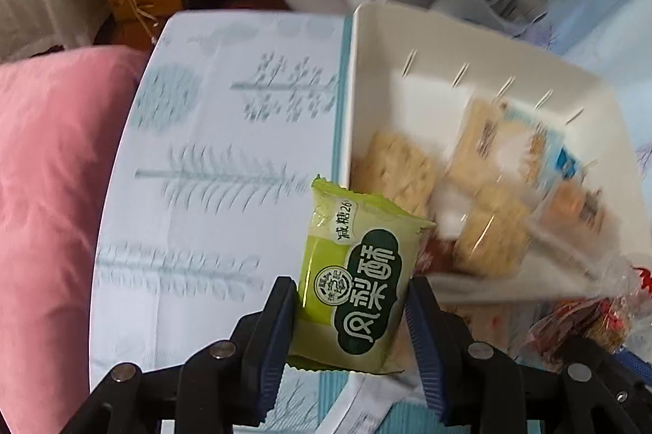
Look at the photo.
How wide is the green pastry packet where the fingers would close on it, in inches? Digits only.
1.5
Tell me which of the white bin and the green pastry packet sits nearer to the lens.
green pastry packet
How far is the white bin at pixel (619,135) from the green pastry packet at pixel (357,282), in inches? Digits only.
14.2
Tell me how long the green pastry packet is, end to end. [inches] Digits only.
2.5
